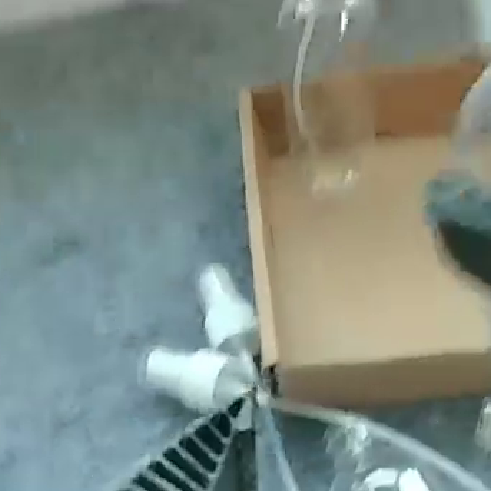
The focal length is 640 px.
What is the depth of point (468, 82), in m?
0.314
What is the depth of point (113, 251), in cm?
31.9
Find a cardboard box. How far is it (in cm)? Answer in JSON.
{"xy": [370, 324], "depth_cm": 27.9}
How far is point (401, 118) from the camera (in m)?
0.327
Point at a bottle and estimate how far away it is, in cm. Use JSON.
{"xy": [328, 9], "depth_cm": 24.4}
